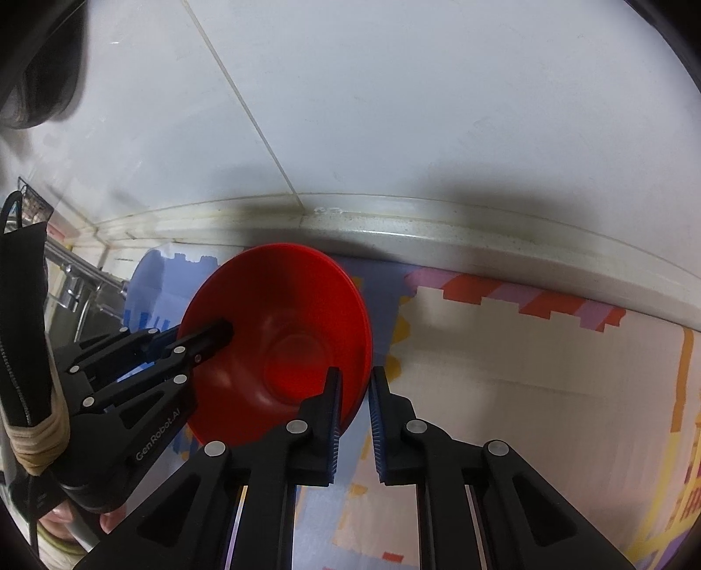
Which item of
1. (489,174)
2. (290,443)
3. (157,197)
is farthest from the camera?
(157,197)

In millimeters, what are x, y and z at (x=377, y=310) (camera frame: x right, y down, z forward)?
(15, 6, 181)

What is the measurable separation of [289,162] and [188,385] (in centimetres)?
13.0

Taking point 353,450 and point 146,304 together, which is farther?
point 146,304

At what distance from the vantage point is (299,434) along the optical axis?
2.89 inches

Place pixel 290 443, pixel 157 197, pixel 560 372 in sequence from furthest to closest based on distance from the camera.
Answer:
pixel 157 197, pixel 560 372, pixel 290 443

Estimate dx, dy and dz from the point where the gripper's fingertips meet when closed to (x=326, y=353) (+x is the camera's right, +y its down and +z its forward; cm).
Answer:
(-1.9, -0.3, 4.2)

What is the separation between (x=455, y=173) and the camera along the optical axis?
0.387ft

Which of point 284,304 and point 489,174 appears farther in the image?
point 284,304

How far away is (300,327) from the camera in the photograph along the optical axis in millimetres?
178

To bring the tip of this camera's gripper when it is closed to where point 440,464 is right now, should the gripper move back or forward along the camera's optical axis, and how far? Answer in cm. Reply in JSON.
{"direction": "back", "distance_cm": 6.9}

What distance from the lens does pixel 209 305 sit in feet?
0.505

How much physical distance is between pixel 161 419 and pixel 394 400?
0.092 m

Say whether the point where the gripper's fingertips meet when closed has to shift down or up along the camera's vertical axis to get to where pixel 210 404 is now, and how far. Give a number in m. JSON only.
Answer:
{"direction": "down", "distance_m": 0.025}

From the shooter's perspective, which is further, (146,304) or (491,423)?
(146,304)

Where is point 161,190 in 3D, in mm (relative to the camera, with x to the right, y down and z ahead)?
(-179, -103, 188)

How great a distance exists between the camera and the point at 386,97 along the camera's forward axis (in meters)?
0.089

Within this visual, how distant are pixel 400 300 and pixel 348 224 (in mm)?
61

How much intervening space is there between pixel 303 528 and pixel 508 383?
169 millimetres

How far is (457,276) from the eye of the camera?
0.169 m

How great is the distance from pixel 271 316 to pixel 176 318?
13.5cm

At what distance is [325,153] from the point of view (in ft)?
0.420

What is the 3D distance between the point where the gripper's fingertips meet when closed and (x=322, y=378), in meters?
0.046

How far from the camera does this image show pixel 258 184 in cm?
16.5

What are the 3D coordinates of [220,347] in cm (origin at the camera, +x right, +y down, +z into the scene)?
(-8.4, 2.9, 15.2)

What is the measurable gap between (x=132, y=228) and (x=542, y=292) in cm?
45.3

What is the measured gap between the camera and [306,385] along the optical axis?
170 mm
